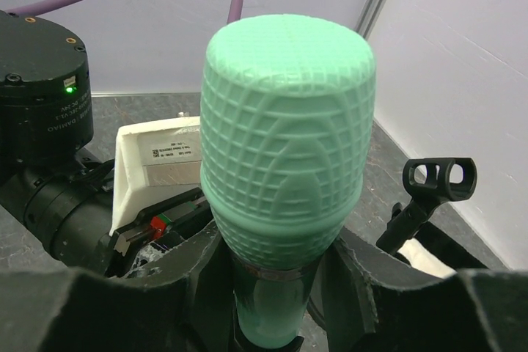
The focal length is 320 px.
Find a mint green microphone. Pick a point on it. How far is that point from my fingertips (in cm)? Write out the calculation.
Where the fingertips would meet: at (278, 212), depth ≈ 15.0 cm
Mint green microphone: at (290, 70), depth ≈ 5.8 cm
Forward = object depth - fingertip depth = 5.8 - 15.0 = -9.2 cm
Right of the fingertips ≈ 0.3 cm
Down from the fingertips ≈ -3.7 cm
Straight-line distance = √(forward² + right² + down²) = √((-9.2)² + 0.3² + (-3.7)²) = 9.9 cm
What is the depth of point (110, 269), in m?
0.144
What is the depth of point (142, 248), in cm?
14.0
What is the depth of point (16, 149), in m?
0.151
